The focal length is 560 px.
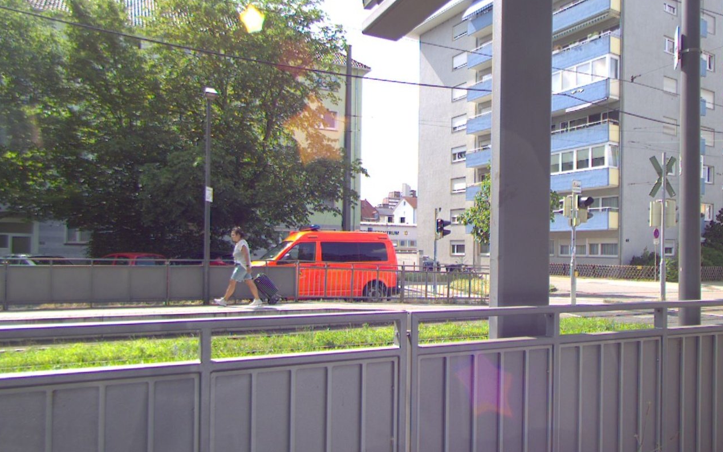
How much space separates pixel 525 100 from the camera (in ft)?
8.29

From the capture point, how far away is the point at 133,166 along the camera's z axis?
69.1 ft

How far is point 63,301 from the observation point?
12016 mm

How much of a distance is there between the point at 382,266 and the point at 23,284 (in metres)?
7.73

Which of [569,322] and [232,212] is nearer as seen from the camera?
[569,322]

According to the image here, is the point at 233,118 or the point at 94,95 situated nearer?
the point at 94,95

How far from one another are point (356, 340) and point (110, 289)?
6.18 m

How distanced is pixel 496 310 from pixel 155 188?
1308 centimetres

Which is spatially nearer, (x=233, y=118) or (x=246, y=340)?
(x=246, y=340)

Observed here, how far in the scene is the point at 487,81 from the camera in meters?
2.49

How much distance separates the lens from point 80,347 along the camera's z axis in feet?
27.0

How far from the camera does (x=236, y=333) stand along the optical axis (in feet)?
32.0

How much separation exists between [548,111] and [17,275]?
39.1 ft

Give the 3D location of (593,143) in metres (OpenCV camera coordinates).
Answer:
(15.11, -5.16, 35.42)

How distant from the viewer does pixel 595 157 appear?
1623 inches

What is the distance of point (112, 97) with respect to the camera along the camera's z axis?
22.7m

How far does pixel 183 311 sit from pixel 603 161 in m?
31.1

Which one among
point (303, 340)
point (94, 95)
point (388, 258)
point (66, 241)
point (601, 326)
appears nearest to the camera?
point (303, 340)

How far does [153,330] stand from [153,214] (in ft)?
43.2

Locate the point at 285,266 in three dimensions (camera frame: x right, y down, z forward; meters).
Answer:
(-1.79, 0.94, 13.68)

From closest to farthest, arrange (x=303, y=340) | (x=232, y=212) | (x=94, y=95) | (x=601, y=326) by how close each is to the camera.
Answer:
(x=303, y=340), (x=601, y=326), (x=94, y=95), (x=232, y=212)

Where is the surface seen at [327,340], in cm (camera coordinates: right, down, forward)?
(-52, 176, 895)

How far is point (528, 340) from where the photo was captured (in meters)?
8.86
